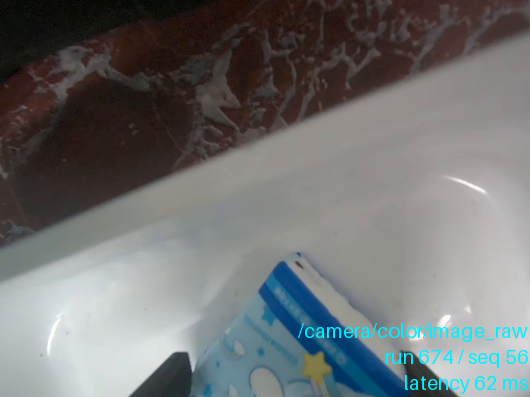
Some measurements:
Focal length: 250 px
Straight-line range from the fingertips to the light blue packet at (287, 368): 14 millimeters.
